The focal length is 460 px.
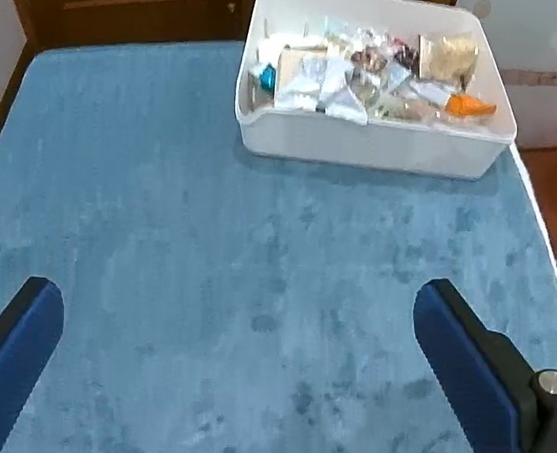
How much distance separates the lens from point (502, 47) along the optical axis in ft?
3.311

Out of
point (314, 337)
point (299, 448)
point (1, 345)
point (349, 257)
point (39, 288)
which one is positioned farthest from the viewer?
point (349, 257)

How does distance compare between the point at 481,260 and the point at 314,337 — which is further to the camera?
the point at 481,260

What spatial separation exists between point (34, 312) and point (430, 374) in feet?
1.239

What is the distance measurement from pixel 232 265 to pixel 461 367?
1.175 ft

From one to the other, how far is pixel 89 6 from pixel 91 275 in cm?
135.1

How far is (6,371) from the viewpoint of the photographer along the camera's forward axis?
78 millimetres

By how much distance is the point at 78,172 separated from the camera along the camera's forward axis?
479mm

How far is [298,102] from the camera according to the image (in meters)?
0.430

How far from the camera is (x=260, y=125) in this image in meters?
0.457

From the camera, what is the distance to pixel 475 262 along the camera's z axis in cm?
45.5

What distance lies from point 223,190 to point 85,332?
0.203 m

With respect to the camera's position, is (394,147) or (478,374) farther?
(394,147)

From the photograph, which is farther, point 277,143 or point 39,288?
point 277,143

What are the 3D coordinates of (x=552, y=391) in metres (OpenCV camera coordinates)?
(0.052, 0.033, 0.072)

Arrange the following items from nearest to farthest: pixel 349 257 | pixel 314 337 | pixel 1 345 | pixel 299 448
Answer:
pixel 1 345 < pixel 299 448 < pixel 314 337 < pixel 349 257

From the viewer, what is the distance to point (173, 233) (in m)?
0.452

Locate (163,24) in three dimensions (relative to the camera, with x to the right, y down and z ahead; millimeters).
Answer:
(-409, -718, 1493)

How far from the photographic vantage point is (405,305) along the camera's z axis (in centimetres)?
42.7

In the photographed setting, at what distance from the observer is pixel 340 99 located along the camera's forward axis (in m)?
0.426

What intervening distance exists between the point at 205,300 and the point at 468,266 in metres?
0.267

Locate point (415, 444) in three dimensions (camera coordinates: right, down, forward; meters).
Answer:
(0.122, 0.194, 0.361)

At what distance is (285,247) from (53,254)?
0.235 meters
